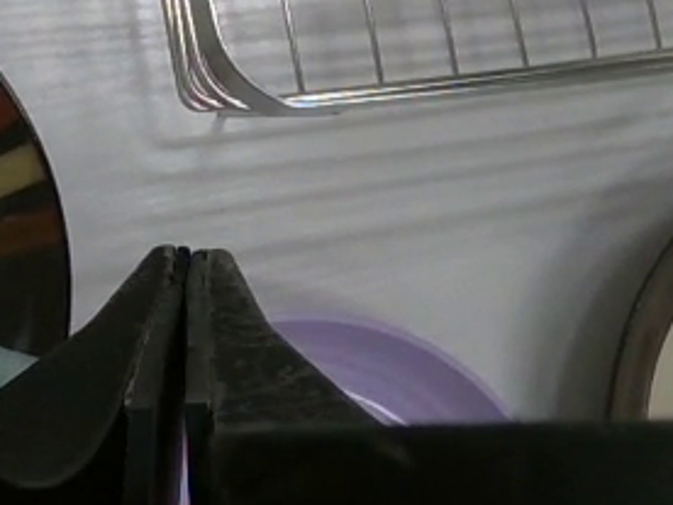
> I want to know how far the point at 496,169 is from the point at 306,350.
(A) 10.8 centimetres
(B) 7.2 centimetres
A
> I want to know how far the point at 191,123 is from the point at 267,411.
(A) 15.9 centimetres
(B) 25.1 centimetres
B
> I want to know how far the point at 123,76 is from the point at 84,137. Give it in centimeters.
2.5 centimetres
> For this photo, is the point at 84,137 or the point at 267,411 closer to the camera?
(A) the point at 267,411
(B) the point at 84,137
A
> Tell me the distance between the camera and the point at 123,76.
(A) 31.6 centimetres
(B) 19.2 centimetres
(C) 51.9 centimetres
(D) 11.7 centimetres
A
